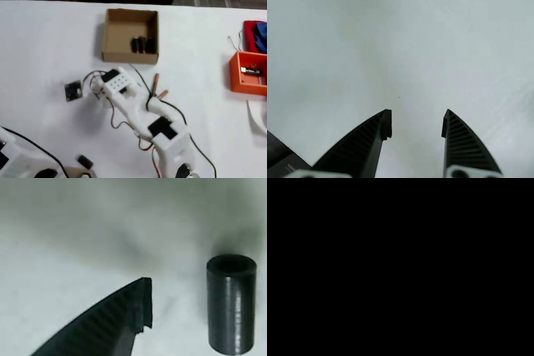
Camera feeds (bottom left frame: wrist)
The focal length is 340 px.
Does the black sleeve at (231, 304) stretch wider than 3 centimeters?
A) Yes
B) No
B)
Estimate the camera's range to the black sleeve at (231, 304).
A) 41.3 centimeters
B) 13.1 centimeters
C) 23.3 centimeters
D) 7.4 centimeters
B)
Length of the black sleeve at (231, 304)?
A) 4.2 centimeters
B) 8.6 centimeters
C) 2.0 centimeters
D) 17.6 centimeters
A)
